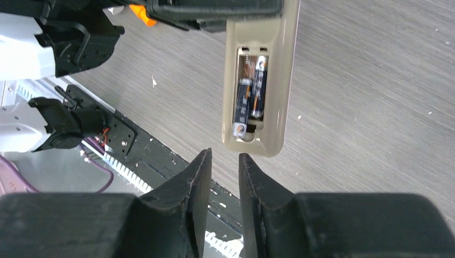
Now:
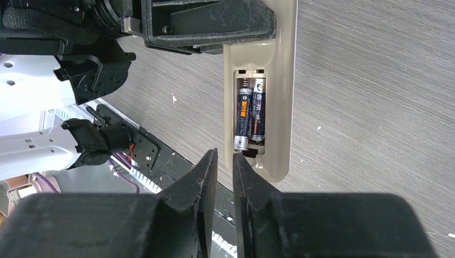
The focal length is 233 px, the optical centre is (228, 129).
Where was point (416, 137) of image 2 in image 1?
[386, 129]
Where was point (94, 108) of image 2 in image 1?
[64, 89]
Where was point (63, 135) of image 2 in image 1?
[30, 113]
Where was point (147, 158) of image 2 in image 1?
[122, 143]
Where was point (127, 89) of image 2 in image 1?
[103, 70]
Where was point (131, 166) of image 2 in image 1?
[104, 152]
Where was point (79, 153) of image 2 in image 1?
[48, 134]
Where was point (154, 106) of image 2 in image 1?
[132, 89]
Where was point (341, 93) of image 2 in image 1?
[322, 84]
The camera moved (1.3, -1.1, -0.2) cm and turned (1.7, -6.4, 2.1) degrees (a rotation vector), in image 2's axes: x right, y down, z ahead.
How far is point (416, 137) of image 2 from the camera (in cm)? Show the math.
In image 1: (386, 129)
Lens distortion: small
Corrected for the turn = (386, 129) rotated by (-1.7, 6.4, -2.1) degrees = (427, 129)
Shift in x = 427 - 416 = 11 px
Pixels from centre = 427 - 228 = 199 px
Depth = (focal length * move right - pixels from centre * move ahead) / shift = (233 * 1.3 - 199 * (-0.2)) / 11 = (302.9 - (-39.8)) / 11 = 342.7 / 11 = 31.2 cm
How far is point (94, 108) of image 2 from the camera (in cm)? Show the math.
In image 1: (64, 89)
Lens distortion: small
Corrected for the turn = (64, 89) rotated by (-1.7, 6.4, -2.1) degrees = (100, 104)
Shift in x = 100 - 94 = 6 px, too small to triangulate
Estimated depth ≈ 57.4 cm
